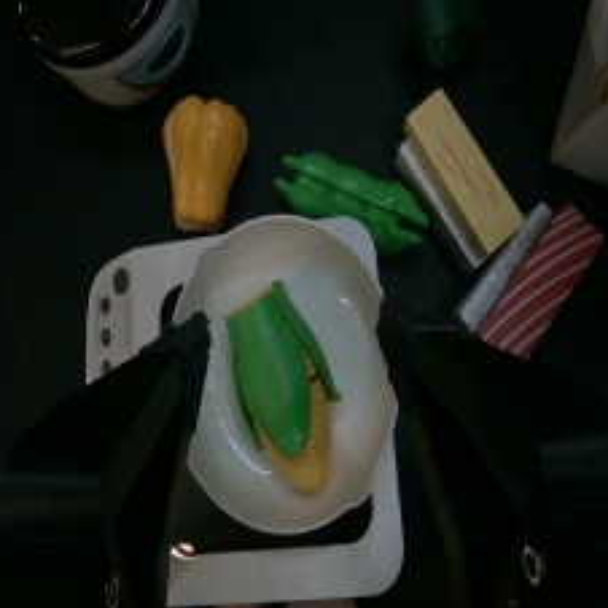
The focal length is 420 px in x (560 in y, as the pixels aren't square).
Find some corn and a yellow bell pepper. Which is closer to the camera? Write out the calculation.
Corn: pixel (283, 383), depth ≈ 22.3 cm
Yellow bell pepper: pixel (203, 157), depth ≈ 26.0 cm
Comparison: 22.3 < 26.0
Closer to the camera: corn
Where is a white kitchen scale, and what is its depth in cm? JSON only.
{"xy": [369, 563], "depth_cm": 23.6}
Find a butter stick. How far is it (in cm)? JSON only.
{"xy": [464, 168], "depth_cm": 24.1}
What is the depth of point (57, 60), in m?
0.250
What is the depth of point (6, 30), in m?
0.343
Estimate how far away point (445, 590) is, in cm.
24.5
